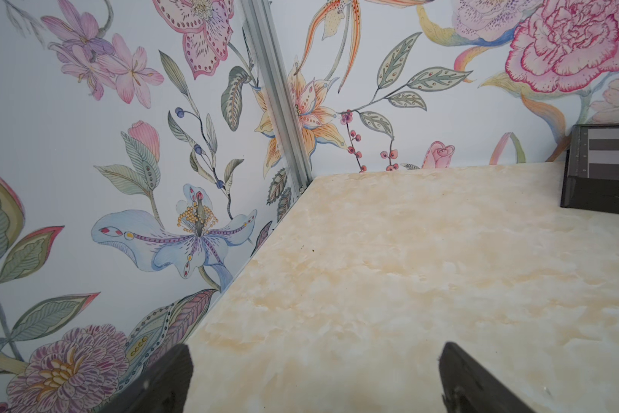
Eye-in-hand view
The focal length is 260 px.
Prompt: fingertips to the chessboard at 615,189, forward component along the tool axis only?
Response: 7.2 in.

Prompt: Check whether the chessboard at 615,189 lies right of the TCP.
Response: Yes.

